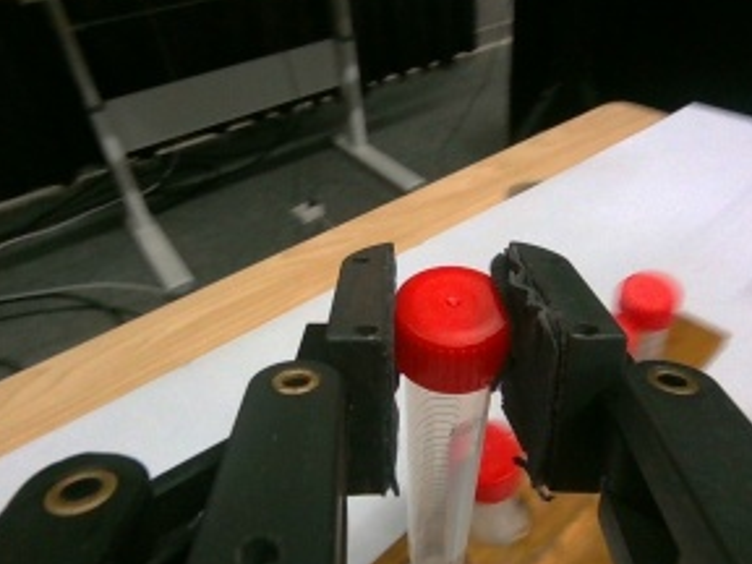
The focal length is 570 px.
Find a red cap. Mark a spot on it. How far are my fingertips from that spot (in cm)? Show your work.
Where the fingertips would meet: at (445, 312), depth ≈ 11.4 cm
Red cap: at (453, 319), depth ≈ 8.5 cm
Forward = object depth − fingertip depth = 8.5 − 11.4 = -2.9 cm
Right of the fingertips ≈ -0.1 cm
Down from the fingertips ≈ -0.1 cm
Total distance = √(forward² + right² + down²) = √((-2.9)² + (-0.1)² + (-0.1)²) = 2.9 cm
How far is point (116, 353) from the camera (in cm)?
41.7
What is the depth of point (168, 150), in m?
2.028
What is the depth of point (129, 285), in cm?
148.2
